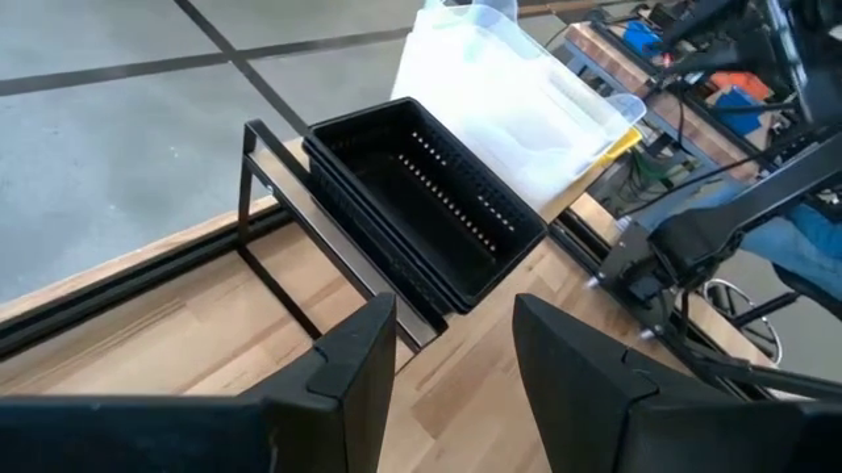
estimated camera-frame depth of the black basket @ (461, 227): 35.3 cm
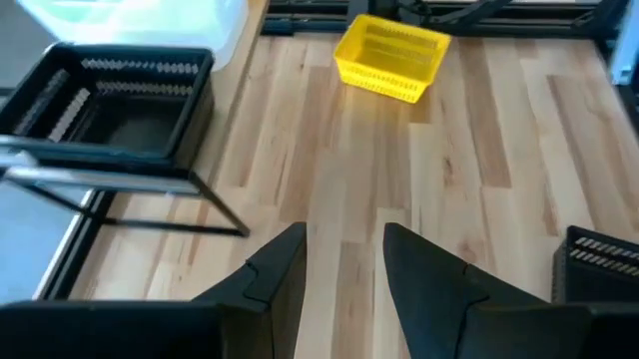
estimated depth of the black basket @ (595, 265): 36.7 cm
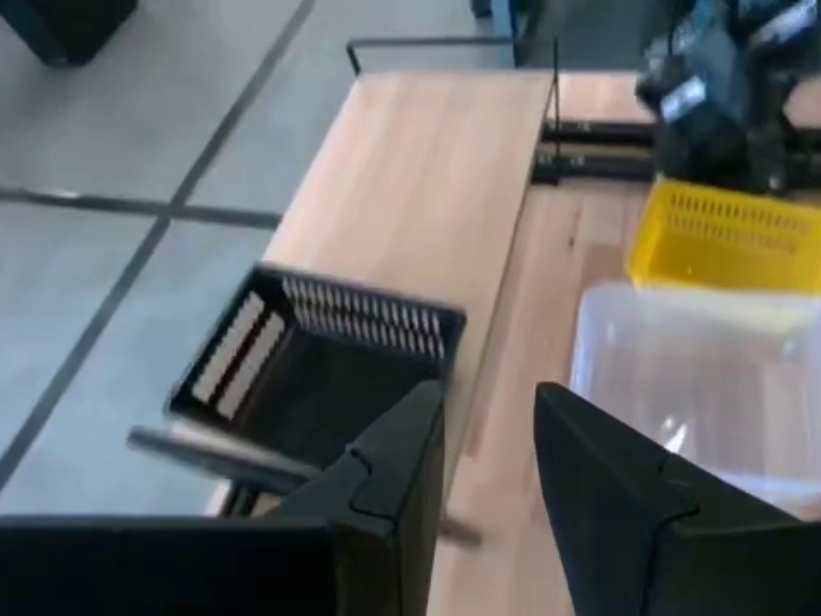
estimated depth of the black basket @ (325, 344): 38.5 cm
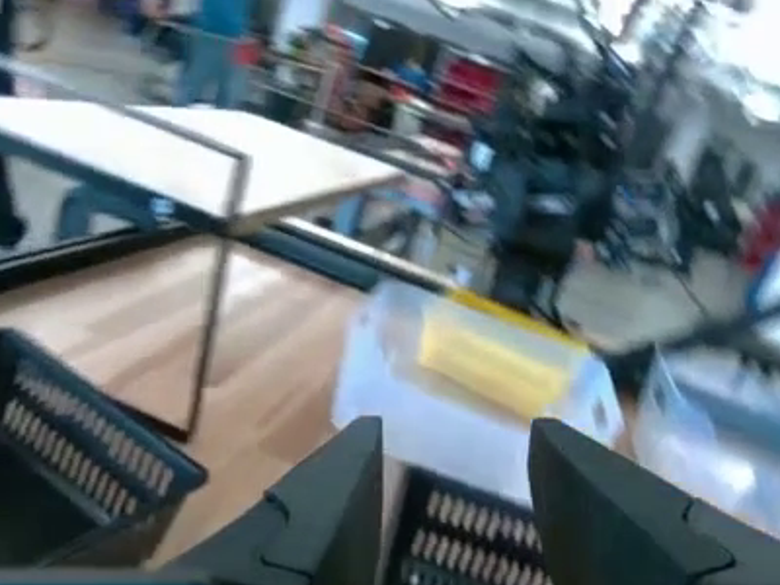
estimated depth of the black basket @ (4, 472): 31.5 cm
